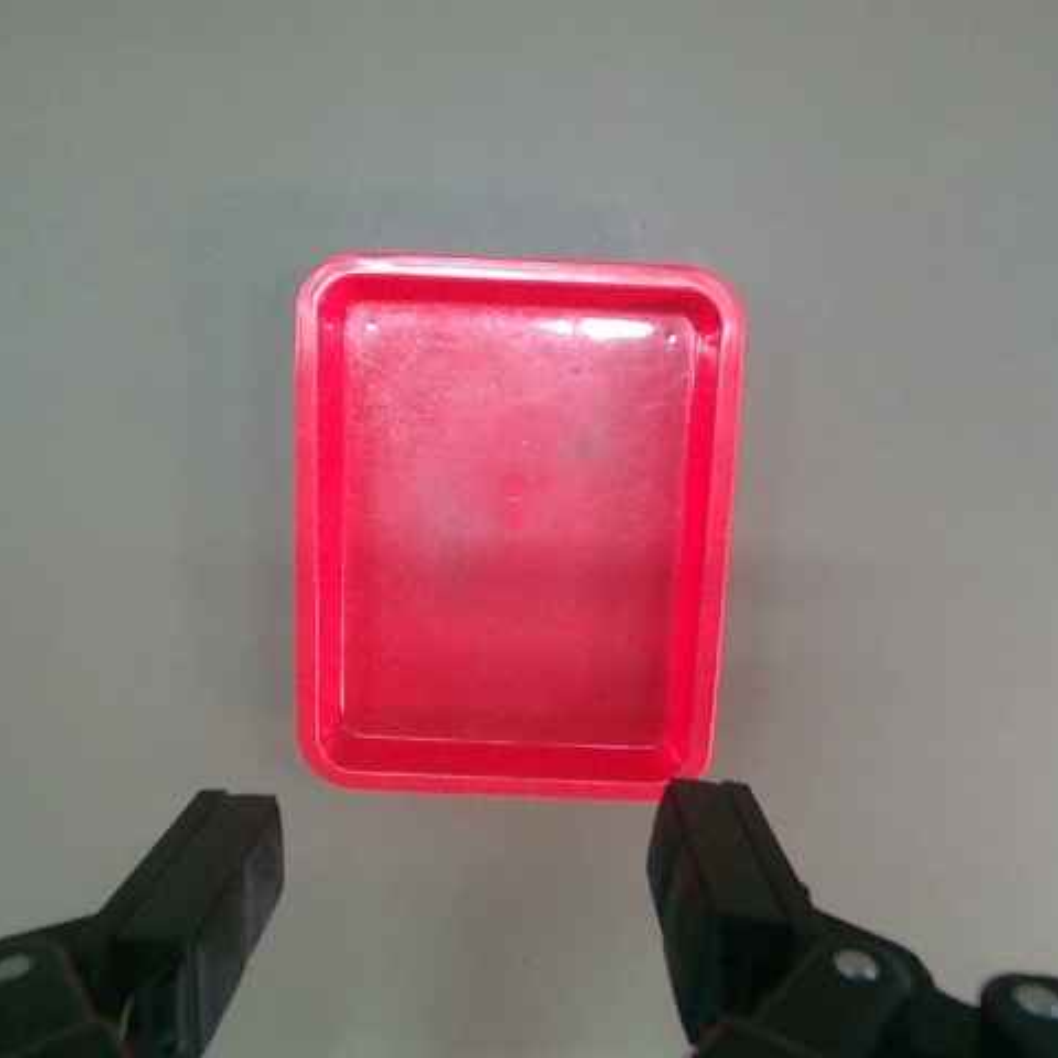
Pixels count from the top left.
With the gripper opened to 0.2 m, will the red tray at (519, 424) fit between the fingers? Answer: No
